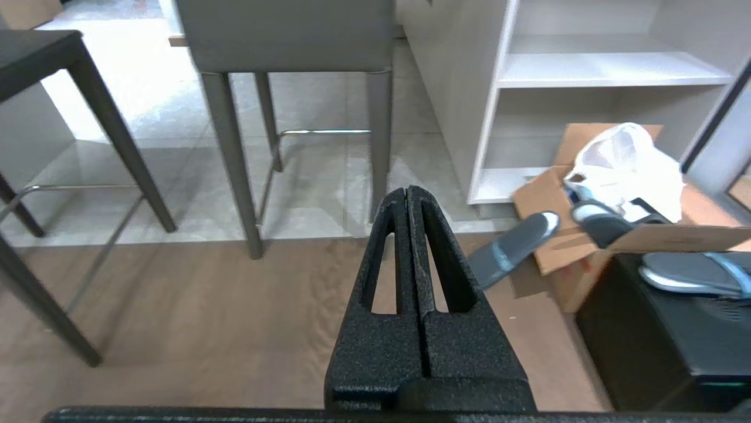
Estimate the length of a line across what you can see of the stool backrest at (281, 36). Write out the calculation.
Real size ≈ 36.4 cm
Endpoints: (185, 36), (392, 36)
Size in the image = 392 − 185 = 207 px
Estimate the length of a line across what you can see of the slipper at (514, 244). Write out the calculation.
Real size ≈ 7.8 cm
Endpoints: (506, 232), (524, 259)
Size in the image = √((524 − 506)² + (259 − 232)²) = 32 px
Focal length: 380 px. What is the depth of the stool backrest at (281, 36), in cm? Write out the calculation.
Distance from the camera = focal length × real size ÷ size in the image = 380 × 36.4 ÷ 207 = 66.8 cm
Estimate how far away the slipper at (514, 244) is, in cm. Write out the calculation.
Distance from the camera = focal length × real size ÷ size in the image = 380 × 7.8 ÷ 32 = 92.6 cm
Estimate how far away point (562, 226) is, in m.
0.854
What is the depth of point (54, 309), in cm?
71.1
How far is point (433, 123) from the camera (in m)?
1.618
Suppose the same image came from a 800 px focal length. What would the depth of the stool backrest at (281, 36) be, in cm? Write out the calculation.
Distance from the camera = focal length × real size ÷ size in the image = 800 × 36.4 ÷ 207 = 140.7 cm
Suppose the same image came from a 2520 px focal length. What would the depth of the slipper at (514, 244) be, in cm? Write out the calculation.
Distance from the camera = focal length × real size ÷ size in the image = 2520 × 7.8 ÷ 32 = 614.2 cm
